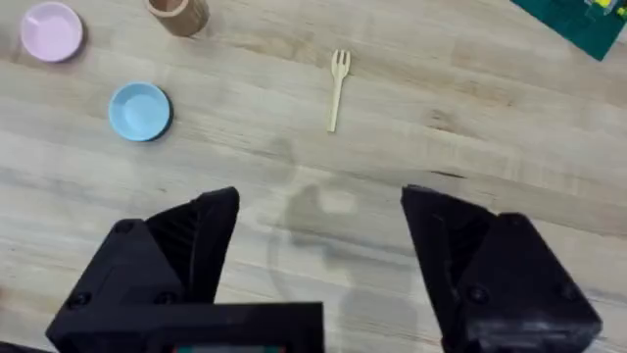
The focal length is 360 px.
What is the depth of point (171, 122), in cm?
48.4
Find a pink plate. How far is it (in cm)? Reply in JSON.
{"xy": [51, 21], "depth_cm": 47.7}
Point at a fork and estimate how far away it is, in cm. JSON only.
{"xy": [340, 64], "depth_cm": 48.9}
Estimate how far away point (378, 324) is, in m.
0.488
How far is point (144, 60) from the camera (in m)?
0.485
